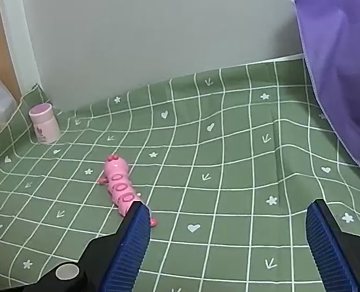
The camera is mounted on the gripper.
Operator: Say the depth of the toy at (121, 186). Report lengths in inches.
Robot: Looks like 16.4 in.
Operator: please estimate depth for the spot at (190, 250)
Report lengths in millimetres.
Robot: It's about 344 mm away.
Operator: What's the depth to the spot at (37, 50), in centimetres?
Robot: It's roughly 61.2 cm from the lens.
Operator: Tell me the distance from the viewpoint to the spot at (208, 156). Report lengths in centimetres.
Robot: Approximately 48.0 cm.
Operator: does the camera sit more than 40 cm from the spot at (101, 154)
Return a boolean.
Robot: True
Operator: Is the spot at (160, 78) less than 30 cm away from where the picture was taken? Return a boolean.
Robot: False
